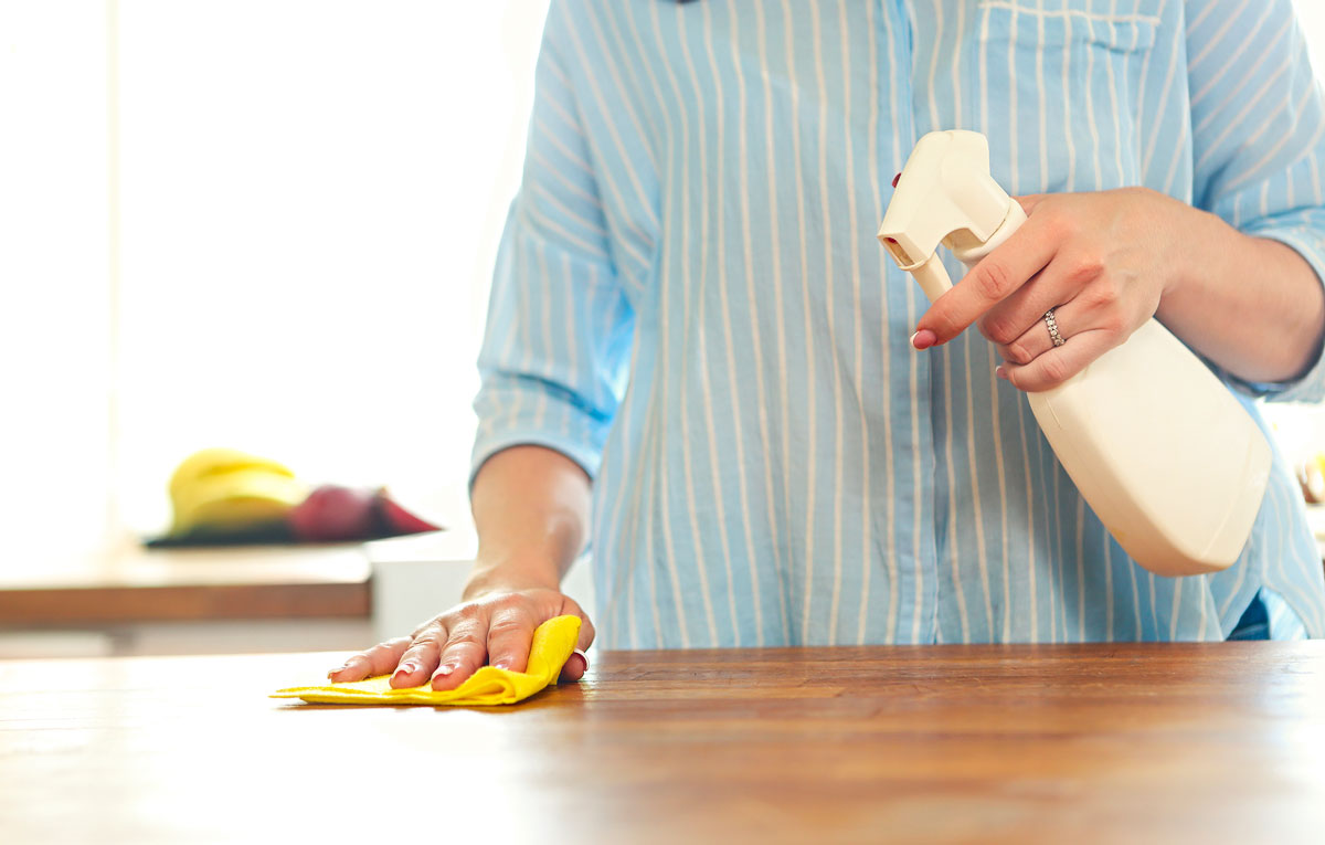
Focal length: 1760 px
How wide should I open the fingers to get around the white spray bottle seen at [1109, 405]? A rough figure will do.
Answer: I'd estimate 9 centimetres.
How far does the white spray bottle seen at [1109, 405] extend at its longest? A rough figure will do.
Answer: I'd say 28 centimetres.
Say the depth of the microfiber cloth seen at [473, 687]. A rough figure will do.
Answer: 83 centimetres from the camera.
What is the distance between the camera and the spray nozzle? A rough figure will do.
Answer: Approximately 91 centimetres.
